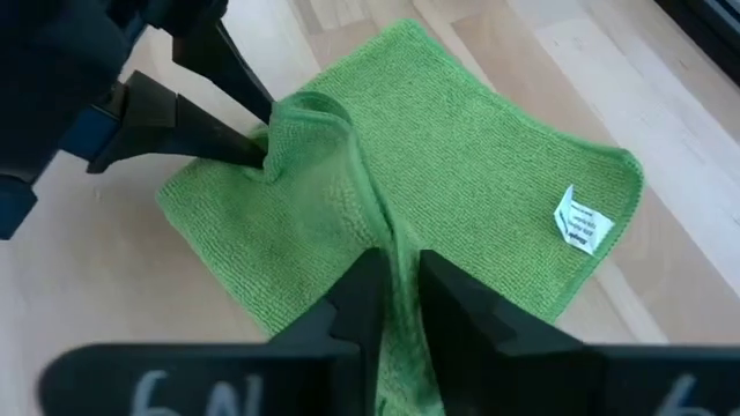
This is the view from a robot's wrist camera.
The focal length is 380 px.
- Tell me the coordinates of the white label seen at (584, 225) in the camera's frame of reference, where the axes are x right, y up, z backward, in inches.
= (4.5, -0.4, -7.8)
